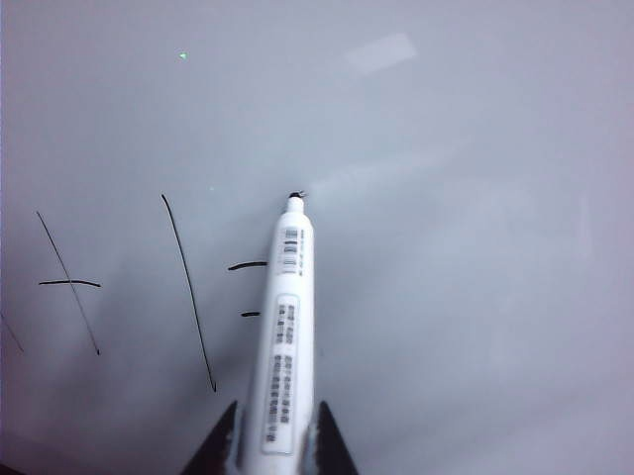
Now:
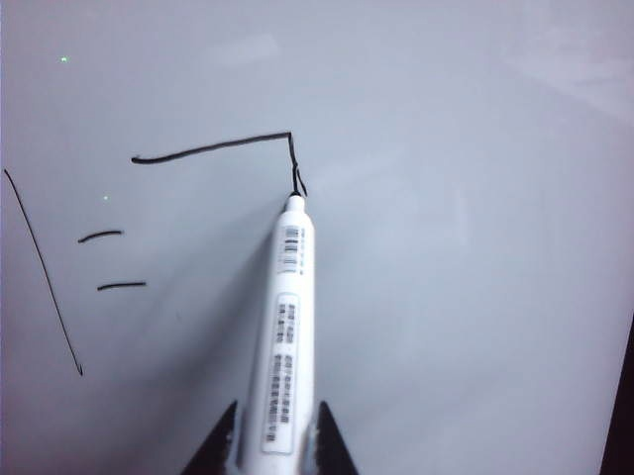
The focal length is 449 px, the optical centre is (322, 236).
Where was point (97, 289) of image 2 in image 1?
[241, 315]
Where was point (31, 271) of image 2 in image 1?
[178, 293]
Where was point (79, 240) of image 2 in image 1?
[230, 268]
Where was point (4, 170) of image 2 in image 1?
[161, 197]
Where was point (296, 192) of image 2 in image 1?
moved
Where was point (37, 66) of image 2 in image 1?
[203, 98]
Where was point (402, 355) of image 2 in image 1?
[588, 429]
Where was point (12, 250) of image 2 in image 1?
[161, 272]
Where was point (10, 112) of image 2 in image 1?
[172, 141]
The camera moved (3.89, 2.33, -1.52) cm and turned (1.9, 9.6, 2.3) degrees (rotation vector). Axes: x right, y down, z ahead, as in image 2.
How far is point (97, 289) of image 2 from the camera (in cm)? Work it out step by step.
Match in image 1: (241, 315)
Lens distortion: small
Corrected for the turn = (241, 315) rotated by (-1.9, -9.6, -2.3) degrees = (163, 339)
Shift in x = 163 − 97 = 66 px
Pixels from centre = 163 − 322 = -159 px
Depth = (focal length × move right − pixels from centre × move ahead) ÷ shift = (449 × 3.89 − (-159) × (-1.52)) ÷ 66 = (1746.61 − 241.68) ÷ 66 = 1504.93 ÷ 66 = 22.8 cm
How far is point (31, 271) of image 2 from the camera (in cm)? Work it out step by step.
Match in image 1: (178, 293)
Lens distortion: small
Corrected for the turn = (178, 293) rotated by (-1.9, -9.6, -2.3) degrees = (91, 321)
Shift in x = 91 − 31 = 60 px
Pixels from centre = 91 − 322 = -231 px
Depth = (focal length × move right − pixels from centre × move ahead) ÷ shift = (449 × 3.89 − (-231) × (-1.52)) ÷ 60 = (1746.61 − 351.12) ÷ 60 = 1395.49 ÷ 60 = 23.3 cm
